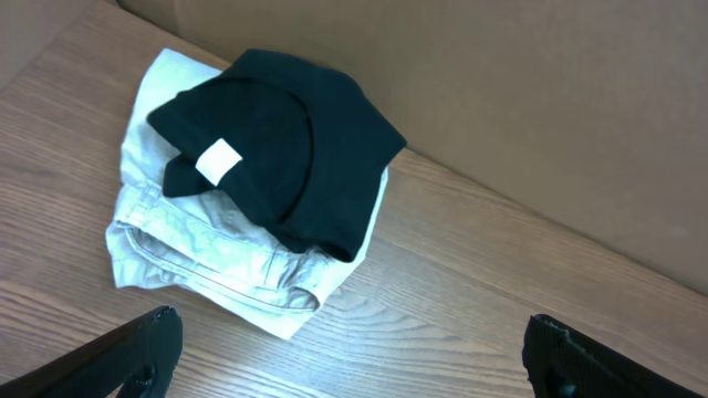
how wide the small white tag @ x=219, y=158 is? 0.034 metres
